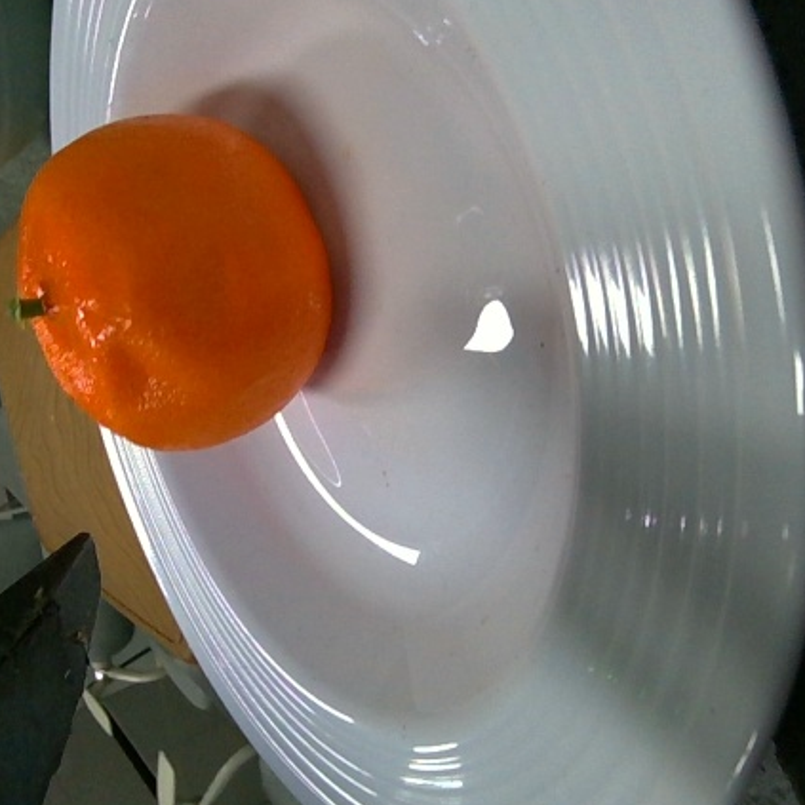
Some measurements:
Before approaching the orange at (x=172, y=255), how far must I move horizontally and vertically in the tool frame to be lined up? 3.8 cm to the left and 2.0 cm up
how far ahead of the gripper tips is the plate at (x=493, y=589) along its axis 2.2 cm
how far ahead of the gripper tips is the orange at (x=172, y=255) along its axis 5.7 cm
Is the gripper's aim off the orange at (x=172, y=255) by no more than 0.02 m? No
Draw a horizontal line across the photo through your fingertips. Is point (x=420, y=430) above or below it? Above
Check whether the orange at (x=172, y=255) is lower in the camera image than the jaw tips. No
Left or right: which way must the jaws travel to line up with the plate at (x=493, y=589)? Right
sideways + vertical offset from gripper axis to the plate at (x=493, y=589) 2.0 cm to the right and 2.8 cm down
